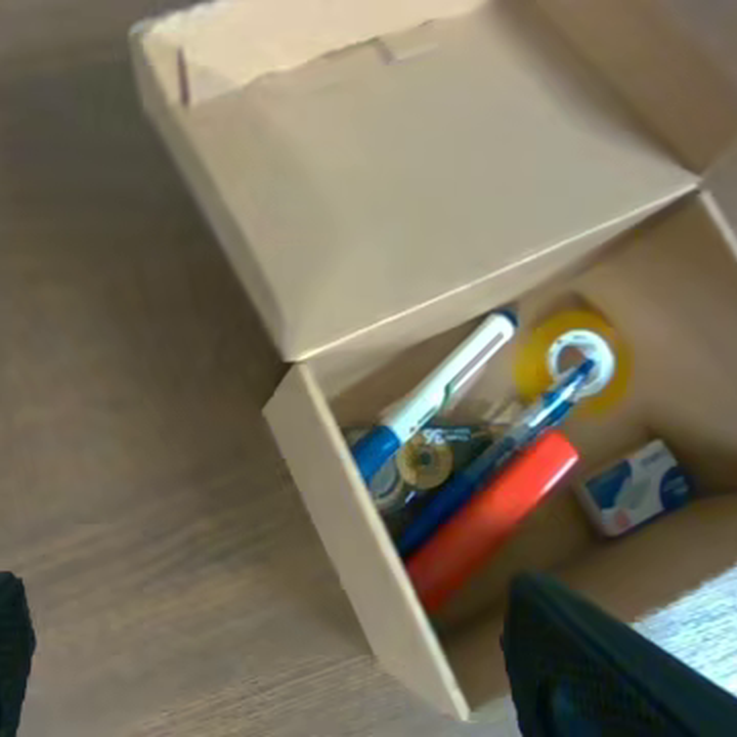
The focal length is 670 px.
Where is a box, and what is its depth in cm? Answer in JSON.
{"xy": [445, 152], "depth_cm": 27.8}
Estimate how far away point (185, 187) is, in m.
0.356
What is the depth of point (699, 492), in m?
0.333
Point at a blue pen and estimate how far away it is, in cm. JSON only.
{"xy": [553, 406], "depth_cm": 32.3}
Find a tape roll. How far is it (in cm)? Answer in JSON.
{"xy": [576, 336], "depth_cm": 34.2}
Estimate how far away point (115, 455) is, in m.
0.319
